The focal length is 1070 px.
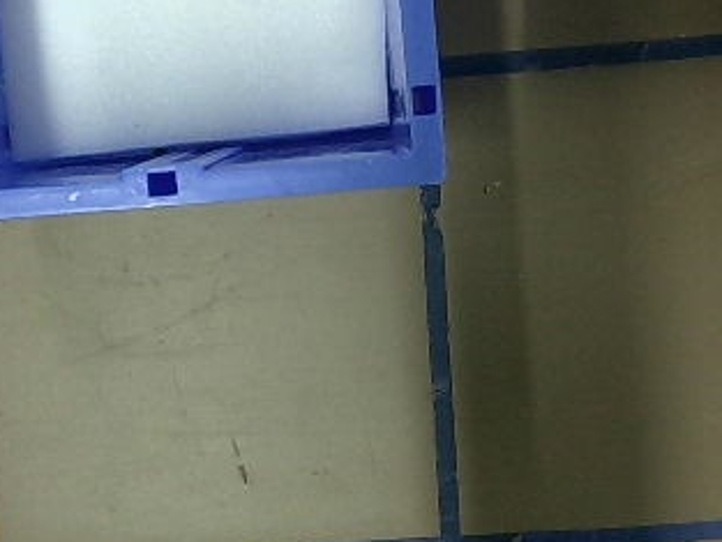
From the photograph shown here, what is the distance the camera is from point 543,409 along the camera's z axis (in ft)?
2.022

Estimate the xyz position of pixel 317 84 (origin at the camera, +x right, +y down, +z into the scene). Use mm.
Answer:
(-23, -96, 546)

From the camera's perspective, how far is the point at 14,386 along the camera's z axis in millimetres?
620

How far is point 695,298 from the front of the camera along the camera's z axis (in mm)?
605

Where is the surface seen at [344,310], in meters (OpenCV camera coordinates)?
(-0.009, 0.022, 0.609)

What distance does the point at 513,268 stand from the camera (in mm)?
604

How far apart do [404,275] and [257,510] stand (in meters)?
0.165

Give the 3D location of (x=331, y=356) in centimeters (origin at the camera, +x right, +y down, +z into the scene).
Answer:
(-1.7, 4.9, 61.3)

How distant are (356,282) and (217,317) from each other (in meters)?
0.082

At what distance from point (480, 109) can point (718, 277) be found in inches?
6.42

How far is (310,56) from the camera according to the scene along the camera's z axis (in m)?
0.544

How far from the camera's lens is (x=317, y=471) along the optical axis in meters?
0.624

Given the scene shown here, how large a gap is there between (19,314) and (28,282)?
0.020m

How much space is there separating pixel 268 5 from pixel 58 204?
0.165m

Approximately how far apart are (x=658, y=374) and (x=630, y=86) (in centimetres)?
16.3

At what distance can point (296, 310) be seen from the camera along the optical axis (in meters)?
0.609

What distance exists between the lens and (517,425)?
618 millimetres

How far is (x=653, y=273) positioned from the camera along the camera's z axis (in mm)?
603
